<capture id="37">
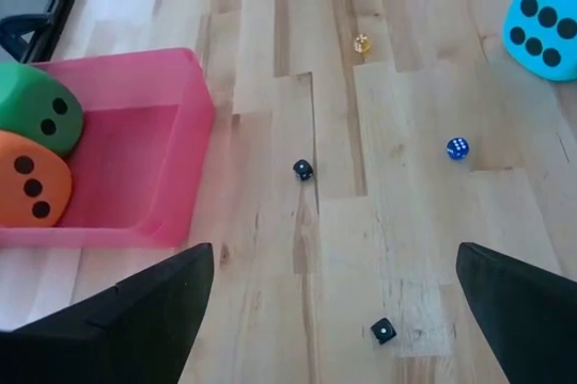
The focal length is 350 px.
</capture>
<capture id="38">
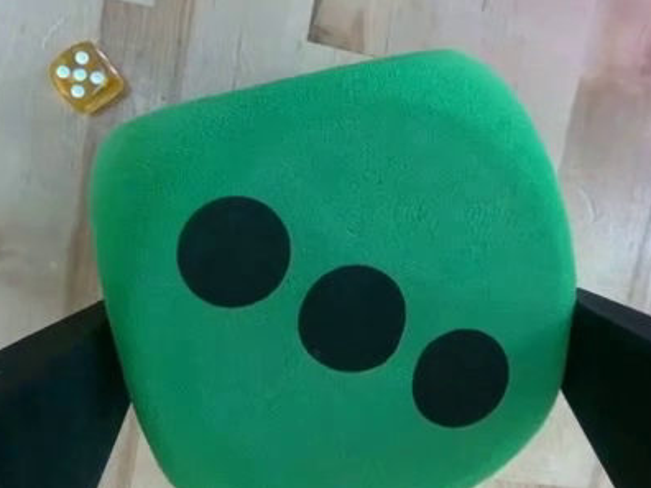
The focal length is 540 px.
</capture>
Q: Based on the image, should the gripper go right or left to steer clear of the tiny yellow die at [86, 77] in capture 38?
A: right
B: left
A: A: right
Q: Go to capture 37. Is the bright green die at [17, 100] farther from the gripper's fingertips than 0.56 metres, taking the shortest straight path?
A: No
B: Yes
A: A: No
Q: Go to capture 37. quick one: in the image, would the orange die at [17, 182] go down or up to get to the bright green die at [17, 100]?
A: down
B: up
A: B: up
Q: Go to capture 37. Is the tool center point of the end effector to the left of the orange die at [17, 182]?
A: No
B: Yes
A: A: No
